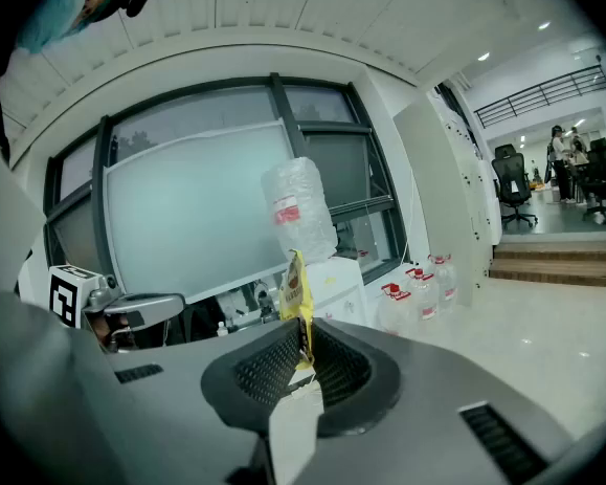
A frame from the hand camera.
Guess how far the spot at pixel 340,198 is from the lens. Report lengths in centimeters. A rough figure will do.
149 cm.
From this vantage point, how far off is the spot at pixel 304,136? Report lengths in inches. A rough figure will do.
50 in.
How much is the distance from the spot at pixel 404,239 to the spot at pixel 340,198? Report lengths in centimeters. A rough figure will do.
87 cm.
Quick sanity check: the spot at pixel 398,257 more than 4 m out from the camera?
Nope.
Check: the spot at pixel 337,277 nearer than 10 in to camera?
Nope.
